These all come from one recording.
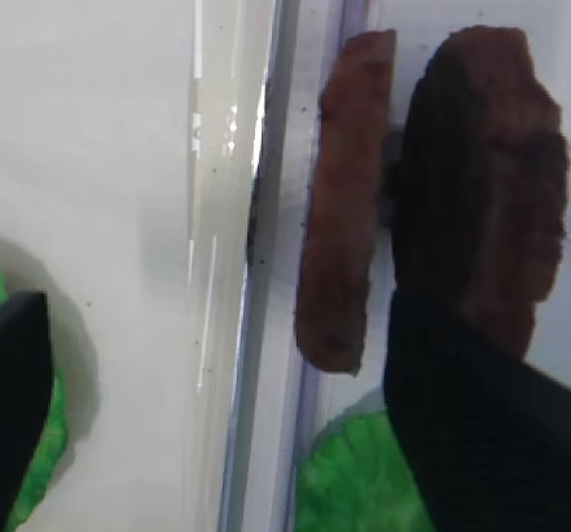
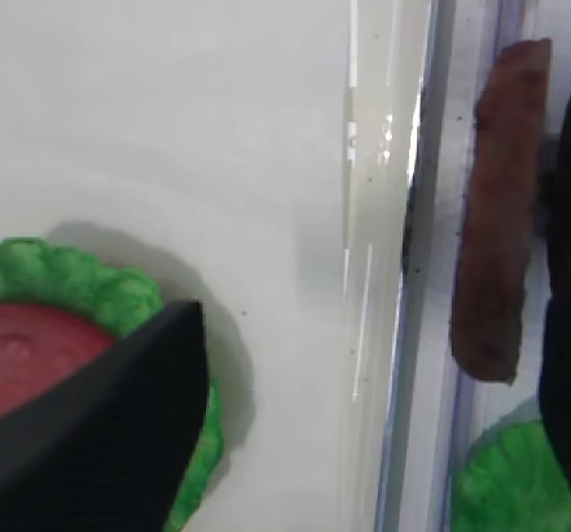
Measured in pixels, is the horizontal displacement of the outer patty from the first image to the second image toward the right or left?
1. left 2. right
2
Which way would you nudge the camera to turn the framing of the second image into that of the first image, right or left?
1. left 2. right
2
